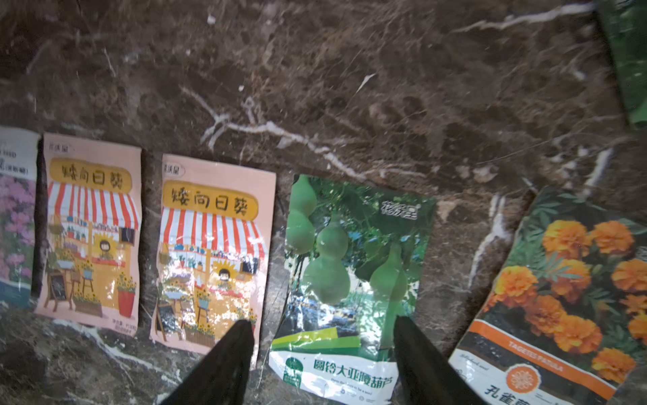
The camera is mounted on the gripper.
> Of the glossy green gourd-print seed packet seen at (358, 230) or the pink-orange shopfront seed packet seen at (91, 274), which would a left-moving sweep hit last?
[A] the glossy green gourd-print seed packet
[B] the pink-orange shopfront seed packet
B
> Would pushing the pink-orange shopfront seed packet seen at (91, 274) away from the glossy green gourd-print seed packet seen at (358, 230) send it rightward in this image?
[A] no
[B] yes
A
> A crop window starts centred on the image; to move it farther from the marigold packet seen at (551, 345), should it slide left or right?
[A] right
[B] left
B
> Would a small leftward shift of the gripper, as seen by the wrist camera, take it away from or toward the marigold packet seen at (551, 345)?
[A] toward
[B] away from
B
